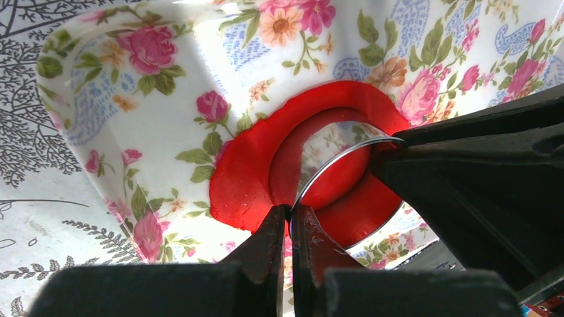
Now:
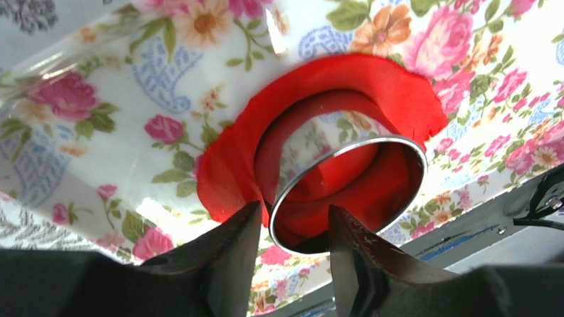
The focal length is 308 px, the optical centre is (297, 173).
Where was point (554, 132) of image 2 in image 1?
hidden
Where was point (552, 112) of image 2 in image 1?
hidden
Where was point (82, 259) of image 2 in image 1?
on the gripper
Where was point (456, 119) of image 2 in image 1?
hidden
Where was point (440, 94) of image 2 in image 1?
hidden
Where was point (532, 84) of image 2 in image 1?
hidden
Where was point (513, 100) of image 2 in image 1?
hidden
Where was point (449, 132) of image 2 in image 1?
hidden
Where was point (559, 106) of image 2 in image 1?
hidden
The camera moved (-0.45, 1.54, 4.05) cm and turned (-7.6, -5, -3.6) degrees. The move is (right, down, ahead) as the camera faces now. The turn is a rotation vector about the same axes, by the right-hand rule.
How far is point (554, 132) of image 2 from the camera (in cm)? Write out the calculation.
In image 1: hidden, so can't triangulate
Estimated depth ≈ 22.1 cm
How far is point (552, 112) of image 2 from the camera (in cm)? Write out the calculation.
In image 1: hidden, so can't triangulate
Estimated depth ≈ 20.0 cm
